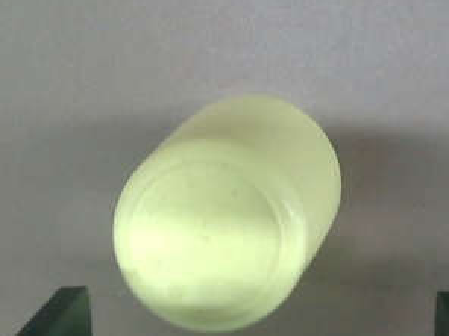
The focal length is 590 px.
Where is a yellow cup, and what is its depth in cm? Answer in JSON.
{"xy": [223, 215], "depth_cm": 16.2}
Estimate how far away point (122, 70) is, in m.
0.245
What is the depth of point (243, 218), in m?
0.162
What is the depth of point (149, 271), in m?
0.164
